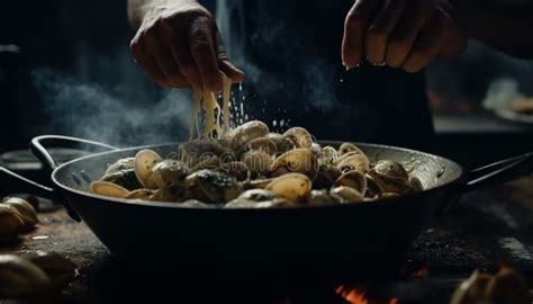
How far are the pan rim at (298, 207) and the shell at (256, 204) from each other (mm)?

58 mm

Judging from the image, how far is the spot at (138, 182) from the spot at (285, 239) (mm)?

242 mm

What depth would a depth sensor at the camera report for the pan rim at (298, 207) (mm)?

895 mm

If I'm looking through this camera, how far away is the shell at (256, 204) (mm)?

939 mm

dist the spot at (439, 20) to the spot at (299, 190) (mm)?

246 mm

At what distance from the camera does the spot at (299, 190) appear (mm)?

985 mm

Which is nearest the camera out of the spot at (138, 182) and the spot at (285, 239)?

The spot at (285, 239)

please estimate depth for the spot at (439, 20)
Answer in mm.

1064 mm

